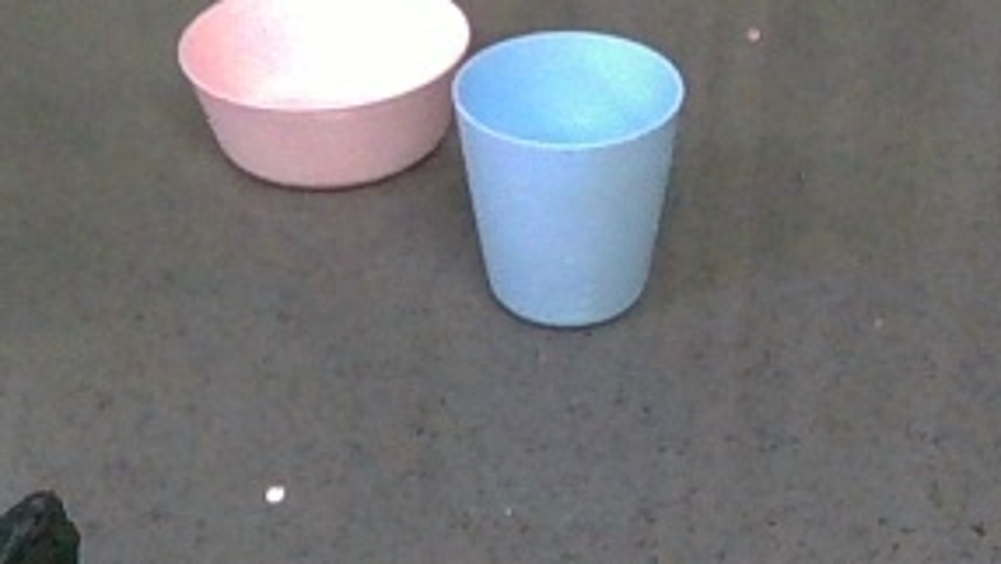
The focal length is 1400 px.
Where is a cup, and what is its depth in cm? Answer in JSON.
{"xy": [568, 117], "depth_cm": 50.4}
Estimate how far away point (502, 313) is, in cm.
49.8
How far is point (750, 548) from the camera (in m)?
0.40
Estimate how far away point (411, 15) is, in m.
0.62
